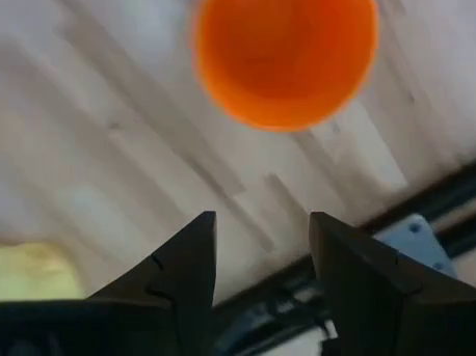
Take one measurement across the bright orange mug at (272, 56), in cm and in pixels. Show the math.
True size ≈ 8.5 cm
Edge pixels: (194, 56), (373, 56)
Apparent size = 373 - 194 = 179 px
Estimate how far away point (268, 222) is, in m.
0.310
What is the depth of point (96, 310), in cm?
3.4
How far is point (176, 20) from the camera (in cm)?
23.4
